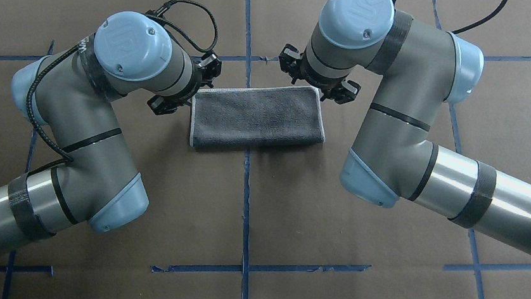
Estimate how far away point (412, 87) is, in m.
0.506
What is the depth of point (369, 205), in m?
0.794
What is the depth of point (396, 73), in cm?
52.0
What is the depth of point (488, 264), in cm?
76.3
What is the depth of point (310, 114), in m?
0.848
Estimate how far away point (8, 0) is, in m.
0.939
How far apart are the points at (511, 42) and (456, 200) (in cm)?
56.6
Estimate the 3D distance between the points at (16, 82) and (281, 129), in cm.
45.7
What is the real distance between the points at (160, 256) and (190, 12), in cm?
48.8
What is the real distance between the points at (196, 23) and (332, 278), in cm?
55.9
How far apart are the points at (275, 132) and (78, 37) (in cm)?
45.0
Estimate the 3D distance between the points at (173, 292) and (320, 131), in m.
0.380
